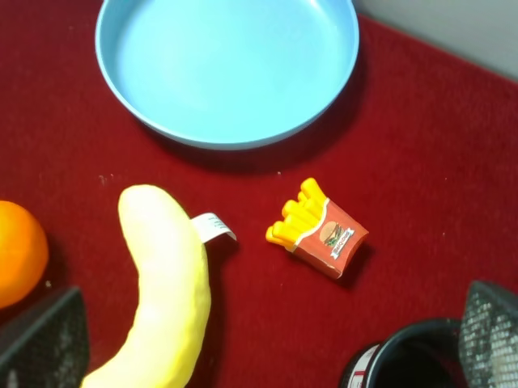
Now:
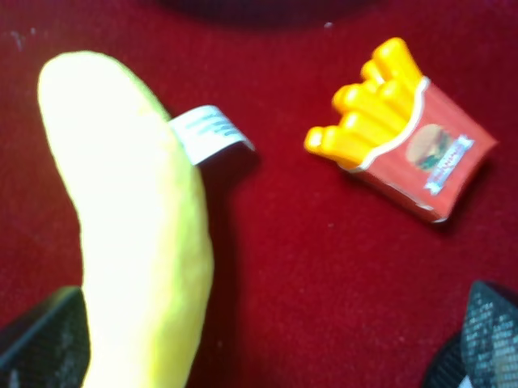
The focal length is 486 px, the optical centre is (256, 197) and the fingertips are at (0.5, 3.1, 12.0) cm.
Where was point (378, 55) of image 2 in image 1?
[302, 186]
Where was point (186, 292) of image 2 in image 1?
[197, 309]
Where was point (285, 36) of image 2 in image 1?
[255, 178]
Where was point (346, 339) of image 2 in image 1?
[290, 357]
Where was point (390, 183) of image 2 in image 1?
[311, 253]
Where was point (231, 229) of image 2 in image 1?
[221, 288]
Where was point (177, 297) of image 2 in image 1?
[193, 310]
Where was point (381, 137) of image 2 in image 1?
[305, 227]
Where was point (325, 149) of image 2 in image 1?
[275, 234]
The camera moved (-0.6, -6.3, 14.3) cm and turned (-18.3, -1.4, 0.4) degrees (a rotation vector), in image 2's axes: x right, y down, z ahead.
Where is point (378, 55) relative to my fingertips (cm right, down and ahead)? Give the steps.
In image 1: (302, 186)
Lens distortion: small
Corrected for the turn = (302, 186) rotated by (18.3, 1.4, -0.4) degrees = (317, 23)
Disparity in x = 317 - 378 = -61 px
Pixels from centre = 317 - 256 = 61 px
Depth = (focal length * move right - pixels from centre * move ahead) / disparity = (486 * (-0.6) - 61 * 14.3) / (-61) = (-291.6 - 872.3) / (-61) = -1163.9 / (-61) = 19.1 cm
Right of the camera = (x - centre x) * depth / focal length = (378 - 256) * 19.1 / 486 = 4.8 cm
Down from the camera = (y - centre y) * depth / focal length = (55 - 197) * 19.1 / 486 = -5.6 cm
Offset = (right, down, depth) - fingertips = (4.8, -5.6, 19.1) - (0.5, 3.1, 12.0) = (4.3, -8.7, 7.1) cm
Between the fingers? no
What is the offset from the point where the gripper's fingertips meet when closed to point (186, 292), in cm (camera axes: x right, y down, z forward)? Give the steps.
In image 1: (197, 309)
Lens distortion: small
Corrected for the turn = (197, 309) rotated by (18.3, 1.4, -0.4) degrees = (210, 152)
Disparity in y = 152 - 292 = -140 px
Pixels from centre = 152 - 197 = -45 px
Depth = (focal length * move down - pixels from centre * move ahead) / disparity = (486 * (-6.3) - (-45) * 14.3) / (-140) = (-3061.8 - (-643.5)) / (-140) = -2418.3 / (-140) = 17.3 cm
Right of the camera = (x - centre x) * depth / focal length = (186 - 256) * 17.3 / 486 = -2.5 cm
Down from the camera = (y - centre y) * depth / focal length = (292 - 197) * 17.3 / 486 = 3.4 cm
Offset = (right, down, depth) - fingertips = (-2.5, 3.4, 17.3) - (0.5, 3.1, 12.0) = (-3.0, 0.3, 5.3) cm
Between the fingers? no
